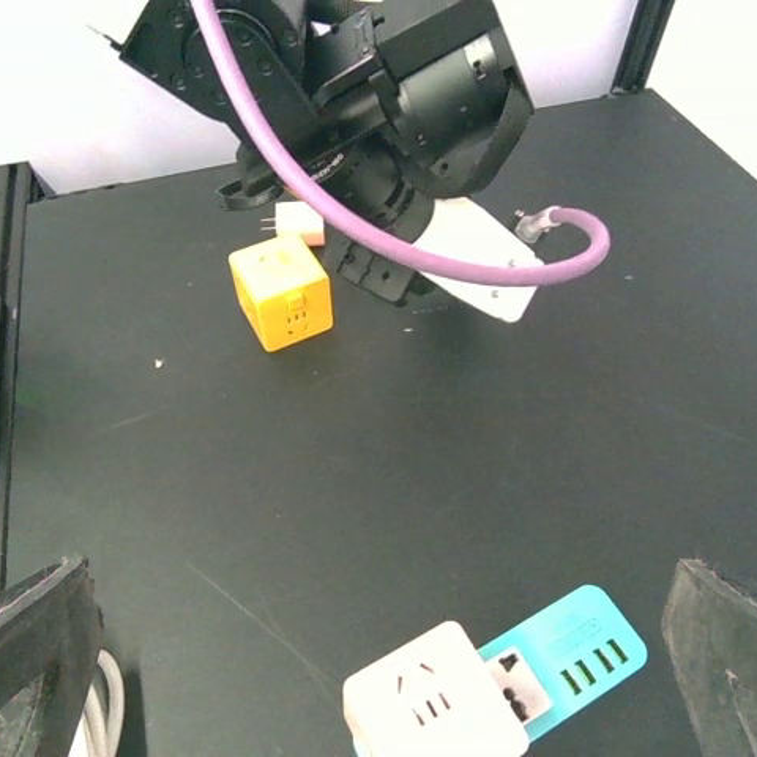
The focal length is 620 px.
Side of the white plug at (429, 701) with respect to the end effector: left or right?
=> Right
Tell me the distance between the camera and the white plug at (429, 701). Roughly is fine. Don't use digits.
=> Ten inches
